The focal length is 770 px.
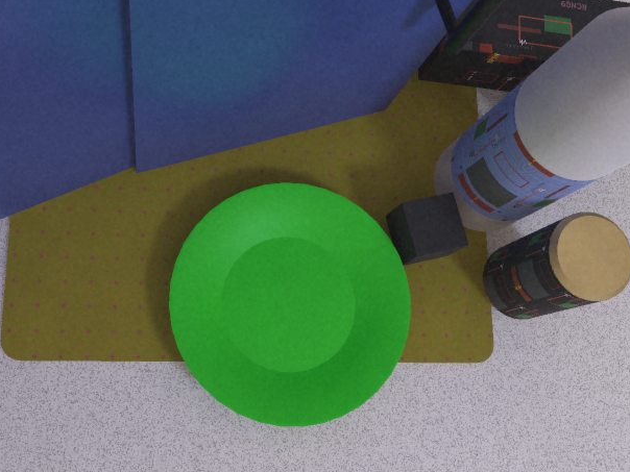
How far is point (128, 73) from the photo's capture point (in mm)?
459

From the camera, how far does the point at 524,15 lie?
2.172 ft

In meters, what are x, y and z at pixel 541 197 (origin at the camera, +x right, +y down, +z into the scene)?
(0.167, -0.028, 0.575)

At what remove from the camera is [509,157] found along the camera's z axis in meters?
0.553

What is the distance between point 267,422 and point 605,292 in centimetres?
26.5

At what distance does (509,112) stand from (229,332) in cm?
27.0

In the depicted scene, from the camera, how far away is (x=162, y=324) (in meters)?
0.605

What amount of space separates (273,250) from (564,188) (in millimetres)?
231

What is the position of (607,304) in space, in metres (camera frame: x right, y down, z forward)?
(0.259, 0.061, 0.694)

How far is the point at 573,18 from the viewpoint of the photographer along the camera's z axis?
0.672 metres

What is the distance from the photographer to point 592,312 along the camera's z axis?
68.9 centimetres

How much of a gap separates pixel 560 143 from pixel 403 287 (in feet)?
0.619

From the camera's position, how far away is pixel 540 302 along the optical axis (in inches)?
23.58

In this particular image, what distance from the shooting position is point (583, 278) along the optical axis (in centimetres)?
55.5

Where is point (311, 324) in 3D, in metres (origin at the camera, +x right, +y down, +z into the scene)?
(-0.003, 0.072, 0.626)

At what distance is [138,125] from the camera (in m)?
0.522

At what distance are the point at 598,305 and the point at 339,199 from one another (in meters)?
0.253
